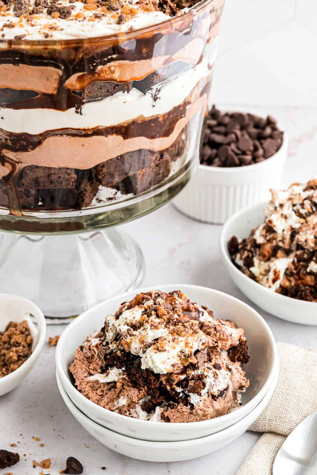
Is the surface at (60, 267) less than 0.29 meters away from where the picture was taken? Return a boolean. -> false
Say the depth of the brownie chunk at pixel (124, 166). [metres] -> Around 0.586 meters.
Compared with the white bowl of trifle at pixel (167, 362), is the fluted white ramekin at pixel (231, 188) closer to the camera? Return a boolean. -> false
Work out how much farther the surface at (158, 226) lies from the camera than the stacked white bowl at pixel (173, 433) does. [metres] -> Looks like 0.264 meters.
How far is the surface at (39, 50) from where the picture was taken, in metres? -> Depth: 0.525 meters.
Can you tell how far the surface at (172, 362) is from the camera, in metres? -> 0.546 meters.
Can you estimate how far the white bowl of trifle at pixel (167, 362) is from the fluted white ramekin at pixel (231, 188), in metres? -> About 0.268 meters apart.
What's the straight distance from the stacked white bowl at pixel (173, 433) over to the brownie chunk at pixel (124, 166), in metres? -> It's about 0.181 meters.
